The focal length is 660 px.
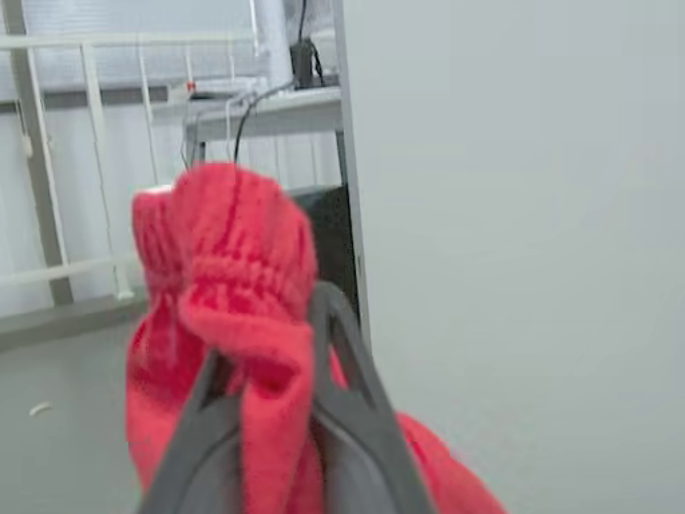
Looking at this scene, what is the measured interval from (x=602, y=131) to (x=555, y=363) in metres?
0.259

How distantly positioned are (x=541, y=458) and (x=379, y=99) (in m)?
0.510

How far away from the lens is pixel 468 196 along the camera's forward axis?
83.2cm

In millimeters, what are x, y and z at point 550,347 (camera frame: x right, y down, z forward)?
(231, 102, 768)

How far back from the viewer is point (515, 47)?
2.428ft

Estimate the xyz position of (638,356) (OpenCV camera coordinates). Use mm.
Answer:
(290, 98, 681)

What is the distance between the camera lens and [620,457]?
71.6 cm

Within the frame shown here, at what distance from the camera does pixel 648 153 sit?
25.35 inches

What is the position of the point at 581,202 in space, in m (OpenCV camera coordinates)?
(0.245, -0.056, 0.708)

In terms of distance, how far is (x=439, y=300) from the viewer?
907 mm

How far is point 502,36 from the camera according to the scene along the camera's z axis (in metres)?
0.752

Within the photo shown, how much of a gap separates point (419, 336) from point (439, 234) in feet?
0.520

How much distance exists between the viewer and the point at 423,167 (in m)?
0.892

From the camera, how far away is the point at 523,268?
2.567 ft

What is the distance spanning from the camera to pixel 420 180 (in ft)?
2.953

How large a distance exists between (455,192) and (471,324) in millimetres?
170

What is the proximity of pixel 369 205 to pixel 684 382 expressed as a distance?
467mm

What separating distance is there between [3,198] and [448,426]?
1.483 m
